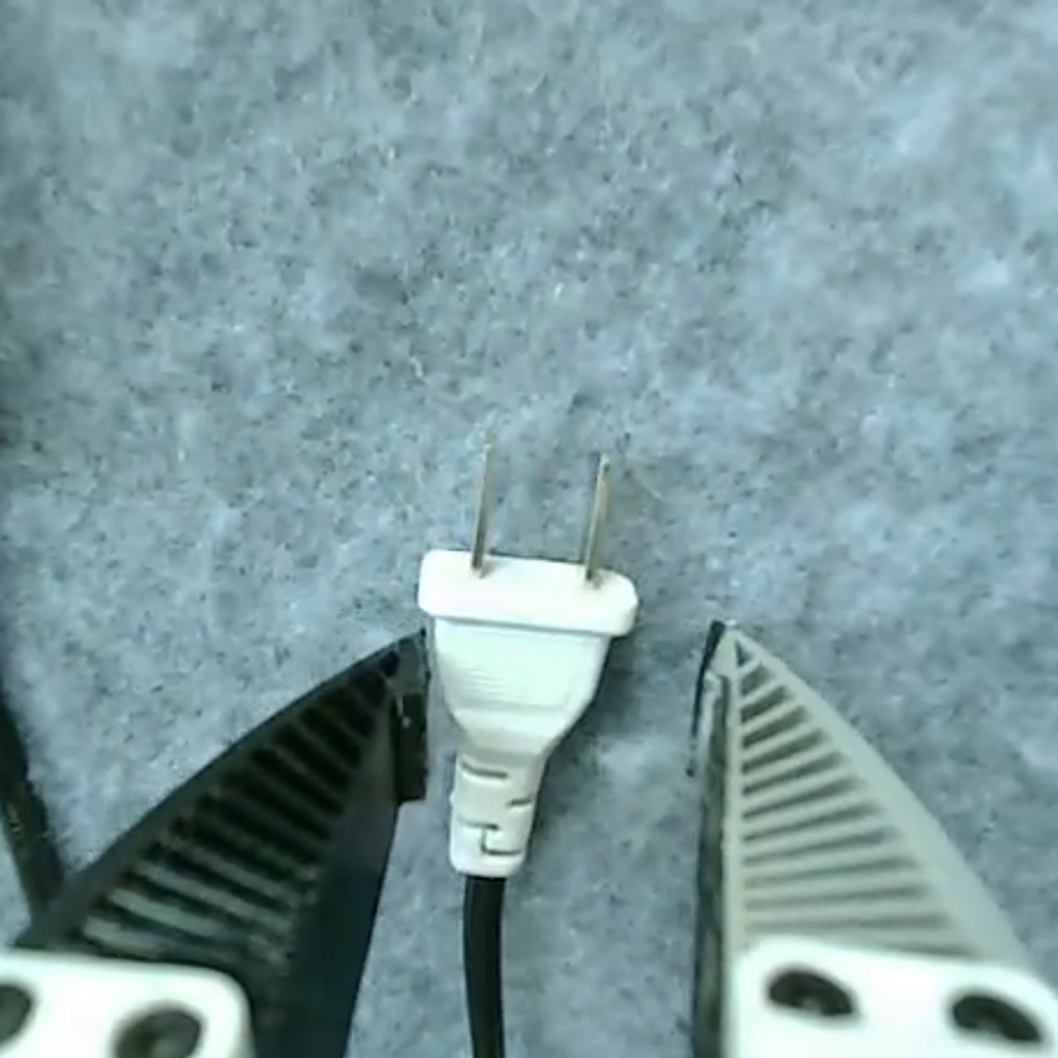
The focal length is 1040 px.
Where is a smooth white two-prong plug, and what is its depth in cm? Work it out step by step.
Position in the image: (524, 633)
Edge pixels: (437, 668), (607, 647)
Size in the image = √((607 - 437)² + (668 - 647)²) = 171 px
Actual size ≈ 1.9 cm
Depth = focal length × actual size / size in the image = 1040 × 1.9 / 171 = 11.6 cm
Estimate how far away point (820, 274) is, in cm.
11.4
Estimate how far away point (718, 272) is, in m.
0.11
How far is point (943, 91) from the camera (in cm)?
10.8
